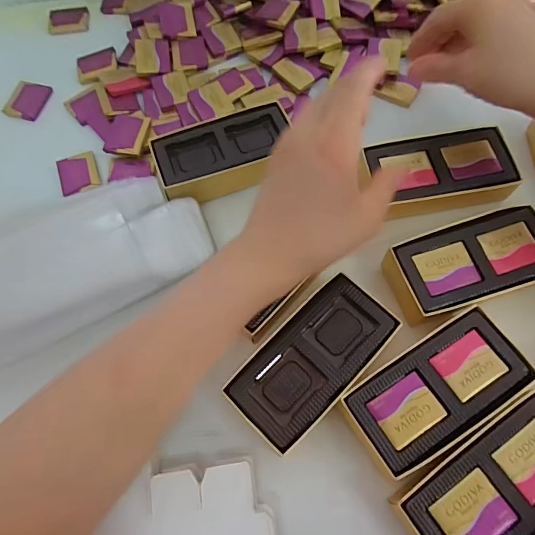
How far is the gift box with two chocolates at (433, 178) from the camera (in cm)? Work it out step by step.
Edge pixels: (369, 171), (509, 148)
Actual span ≈ 11.4 cm
Apparent span = √((509 - 369)² + (171 - 148)²) = 142 px
Focal length ≈ 410 px
Depth = focal length · actual span / apparent span = 410 · 11.4 / 142 = 32.9 cm
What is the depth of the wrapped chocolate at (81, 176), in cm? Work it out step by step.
Edge pixels: (59, 179), (97, 168)
Actual span ≈ 3.4 cm
Apparent span = √((97 - 59)² + (179 - 168)²) = 40 px
Depth = focal length · actual span / apparent span = 410 · 3.4 / 40 = 34.9 cm
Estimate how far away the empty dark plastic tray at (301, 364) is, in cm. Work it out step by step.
Edge pixels: (249, 423), (374, 299)
Actual span ≈ 11.9 cm
Apparent span = √((374 - 249)² + (423 - 299)²) = 176 px
Depth = focal length · actual span / apparent span = 410 · 11.9 / 176 = 27.7 cm
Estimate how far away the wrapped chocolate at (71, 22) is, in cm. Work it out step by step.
Edge pixels: (48, 22), (89, 18)
Actual span ≈ 4.4 cm
Apparent span = √((89 - 48)² + (22 - 18)²) = 41 px
Depth = focal length · actual span / apparent span = 410 · 4.4 / 41 = 44.0 cm
